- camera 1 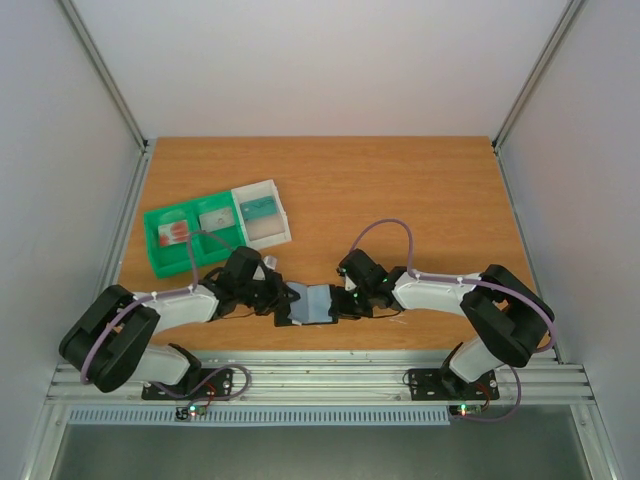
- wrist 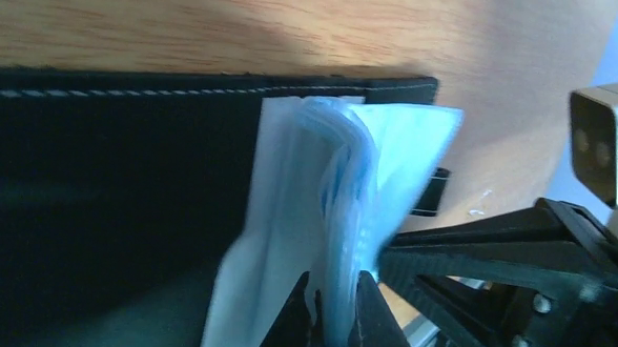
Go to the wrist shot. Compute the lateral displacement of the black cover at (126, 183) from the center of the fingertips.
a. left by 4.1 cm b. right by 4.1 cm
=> a.
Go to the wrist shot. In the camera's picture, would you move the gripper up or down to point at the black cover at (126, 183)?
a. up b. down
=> a.
